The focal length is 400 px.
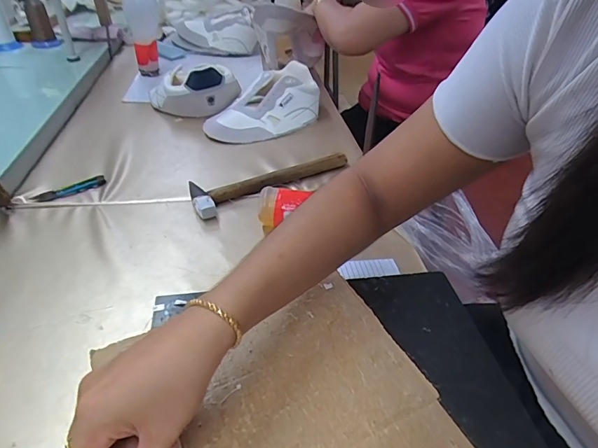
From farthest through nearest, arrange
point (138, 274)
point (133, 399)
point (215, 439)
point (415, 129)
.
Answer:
point (138, 274), point (415, 129), point (215, 439), point (133, 399)

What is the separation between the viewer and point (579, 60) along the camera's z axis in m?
0.215

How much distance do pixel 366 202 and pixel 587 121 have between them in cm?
18.3

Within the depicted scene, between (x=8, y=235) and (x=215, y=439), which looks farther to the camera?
(x=8, y=235)

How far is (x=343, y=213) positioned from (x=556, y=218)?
0.575 feet

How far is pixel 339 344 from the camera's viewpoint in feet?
1.180

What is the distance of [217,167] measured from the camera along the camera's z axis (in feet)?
2.176

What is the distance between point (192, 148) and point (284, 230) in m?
0.418

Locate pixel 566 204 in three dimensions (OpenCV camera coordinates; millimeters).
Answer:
(132, -10, 198)

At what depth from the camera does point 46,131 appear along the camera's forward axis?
0.665m

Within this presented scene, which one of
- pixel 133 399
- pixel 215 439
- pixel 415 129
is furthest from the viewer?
pixel 415 129

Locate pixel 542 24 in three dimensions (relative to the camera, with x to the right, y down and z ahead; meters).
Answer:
(0.137, -0.112, 0.225)

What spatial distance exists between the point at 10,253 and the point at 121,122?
0.364 m

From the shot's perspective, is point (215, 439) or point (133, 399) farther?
point (215, 439)

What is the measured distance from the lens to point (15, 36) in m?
1.026

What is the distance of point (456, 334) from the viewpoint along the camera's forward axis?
1.236 ft

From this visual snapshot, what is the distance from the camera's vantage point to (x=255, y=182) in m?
0.580

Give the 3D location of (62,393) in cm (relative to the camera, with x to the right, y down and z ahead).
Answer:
(-20.1, 14.5, 34.1)

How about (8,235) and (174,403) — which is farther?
(8,235)

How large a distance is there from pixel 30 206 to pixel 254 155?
33.9 cm

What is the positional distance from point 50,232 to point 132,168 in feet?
0.537

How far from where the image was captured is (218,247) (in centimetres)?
49.6

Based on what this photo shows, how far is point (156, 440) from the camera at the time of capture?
9.53 inches
